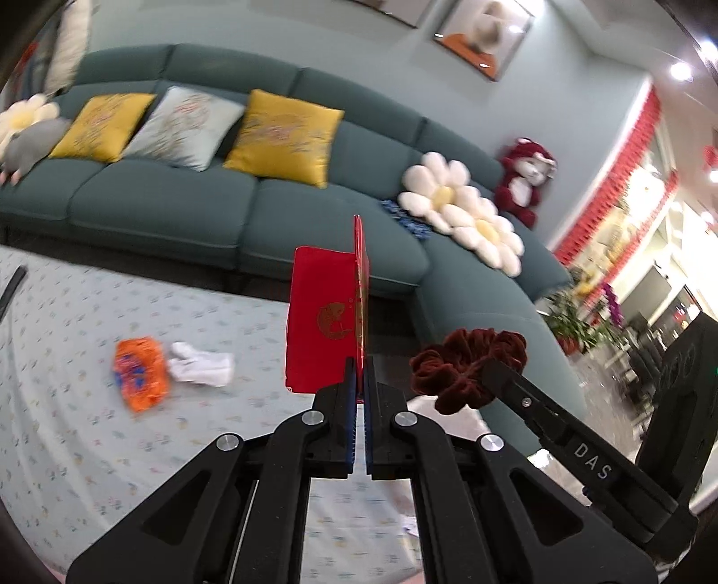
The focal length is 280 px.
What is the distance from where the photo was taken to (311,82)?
3.445ft

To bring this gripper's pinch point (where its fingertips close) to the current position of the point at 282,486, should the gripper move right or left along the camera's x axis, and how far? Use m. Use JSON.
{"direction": "left", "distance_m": 0.018}

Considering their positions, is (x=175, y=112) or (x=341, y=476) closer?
(x=341, y=476)

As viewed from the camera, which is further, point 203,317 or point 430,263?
point 430,263

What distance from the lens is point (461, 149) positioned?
1.425m

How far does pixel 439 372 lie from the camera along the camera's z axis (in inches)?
6.09

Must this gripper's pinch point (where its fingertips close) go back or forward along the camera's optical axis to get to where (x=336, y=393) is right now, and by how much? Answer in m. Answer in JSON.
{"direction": "back", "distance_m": 0.035}

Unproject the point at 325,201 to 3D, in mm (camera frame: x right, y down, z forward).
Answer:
(-133, -345, 1021)

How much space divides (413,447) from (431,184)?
147.5 cm

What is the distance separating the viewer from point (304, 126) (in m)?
1.007

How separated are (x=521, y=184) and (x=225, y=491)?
2.064m

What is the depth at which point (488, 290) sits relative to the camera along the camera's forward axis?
1.073 m

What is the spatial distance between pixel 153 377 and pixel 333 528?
339 mm

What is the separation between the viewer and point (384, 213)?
1.186 meters

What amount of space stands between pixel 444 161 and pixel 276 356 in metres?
1.393

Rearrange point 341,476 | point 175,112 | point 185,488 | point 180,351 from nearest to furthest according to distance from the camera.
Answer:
point 185,488
point 341,476
point 180,351
point 175,112

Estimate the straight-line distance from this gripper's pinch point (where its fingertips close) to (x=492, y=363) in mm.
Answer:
82

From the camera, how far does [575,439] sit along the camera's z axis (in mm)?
70

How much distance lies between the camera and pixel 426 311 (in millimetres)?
996

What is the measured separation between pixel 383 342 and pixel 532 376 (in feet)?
2.168

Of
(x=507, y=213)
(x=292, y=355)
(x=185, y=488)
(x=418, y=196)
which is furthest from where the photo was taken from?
(x=507, y=213)

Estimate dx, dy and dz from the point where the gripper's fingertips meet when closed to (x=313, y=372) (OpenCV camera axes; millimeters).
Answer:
(-24, 9, 12)

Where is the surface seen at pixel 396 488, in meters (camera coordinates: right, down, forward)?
(0.057, 0.305, 0.348)

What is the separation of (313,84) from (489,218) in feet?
3.943

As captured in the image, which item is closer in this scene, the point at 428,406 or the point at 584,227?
the point at 428,406

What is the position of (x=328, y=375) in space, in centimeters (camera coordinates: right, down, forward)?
(-1.7, 4.4, 14.2)

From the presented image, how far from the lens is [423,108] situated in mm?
1333
